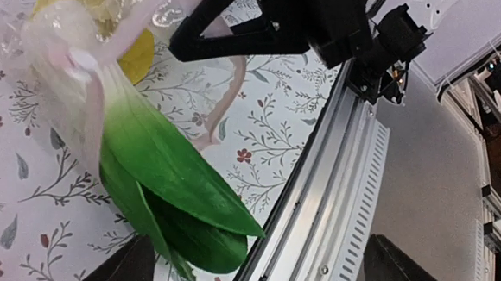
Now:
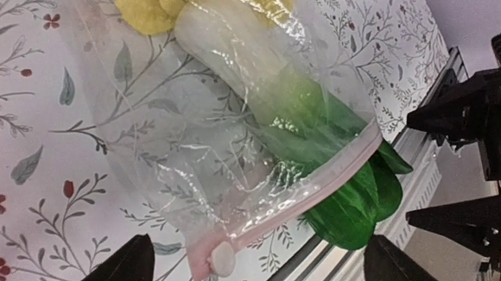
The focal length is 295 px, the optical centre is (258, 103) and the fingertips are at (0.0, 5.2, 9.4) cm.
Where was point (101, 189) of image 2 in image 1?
[68, 233]
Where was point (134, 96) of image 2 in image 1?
[71, 156]
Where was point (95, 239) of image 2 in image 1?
[76, 274]
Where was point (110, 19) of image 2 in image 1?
[36, 107]
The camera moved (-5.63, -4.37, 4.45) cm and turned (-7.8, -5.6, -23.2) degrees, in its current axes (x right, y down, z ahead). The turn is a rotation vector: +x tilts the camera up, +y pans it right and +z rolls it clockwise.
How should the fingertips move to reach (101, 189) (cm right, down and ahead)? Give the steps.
In image 1: (68, 233)
Lens distortion: large, but it has little effect on this depth
Corrected for the turn = (68, 233) rotated by (7.8, 5.6, 23.2) degrees = (87, 112)
Parallax in y = 112 - 189 = -77 px
Pixels from centre = 112 - 103 = 9 px
Depth = (focal length * move down - pixels from centre * move ahead) / parallax = (295 * (-4.37) - 9 * 4.45) / (-77) = (-1289.15 - 40.05) / (-77) = -1329.2 / (-77) = 17.3 cm
Right of the camera ~ -10.5 cm
Down from the camera ~ 5.7 cm
Offset = (right, down, depth) - fingertips = (-10.5, 5.7, 17.3) - (0.0, 5.2, 9.4) = (-10.5, 0.5, 7.9) cm
Would closing now pinch that exact spot? no
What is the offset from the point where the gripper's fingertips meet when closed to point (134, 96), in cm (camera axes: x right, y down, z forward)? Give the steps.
In image 1: (71, 156)
Lens distortion: too large to triangulate
Estimated depth ~ 19.9 cm
Right of the camera ~ -8.9 cm
Down from the camera ~ -0.5 cm
Offset = (right, down, depth) - fingertips = (-8.9, -0.5, 19.9) - (0.0, 5.2, 9.4) = (-8.9, -5.7, 10.5) cm
Would closing now pinch that exact spot? no
